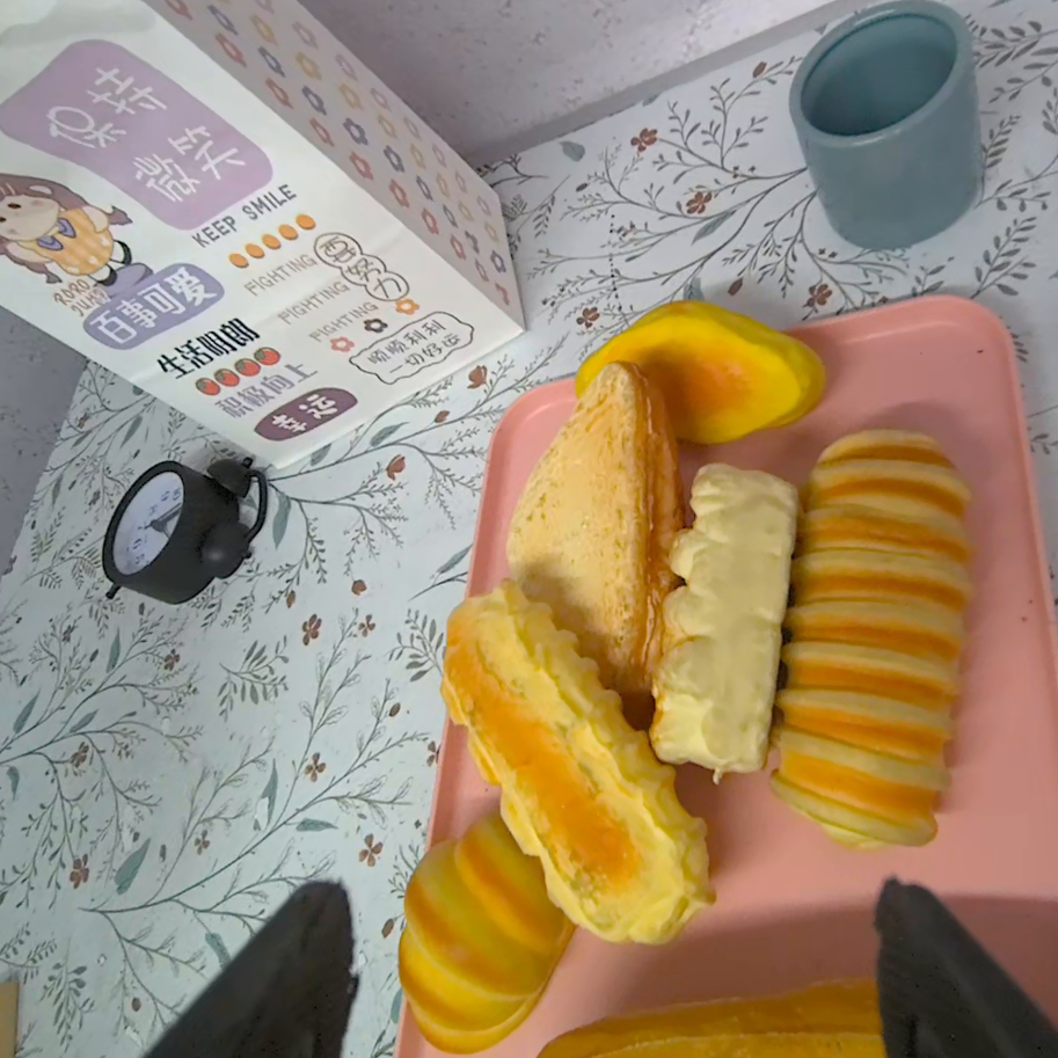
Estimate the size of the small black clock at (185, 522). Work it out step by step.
Actual span ≈ 8.4 cm
Opposite edges: (185, 467), (185, 600)
Apparent span = 600 - 467 = 133 px
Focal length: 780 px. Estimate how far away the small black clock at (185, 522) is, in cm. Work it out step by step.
Depth = focal length * actual span / apparent span = 780 * 8.4 / 133 = 49.3 cm
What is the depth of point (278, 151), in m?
0.35
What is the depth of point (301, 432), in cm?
51.9
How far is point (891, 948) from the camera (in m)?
0.09
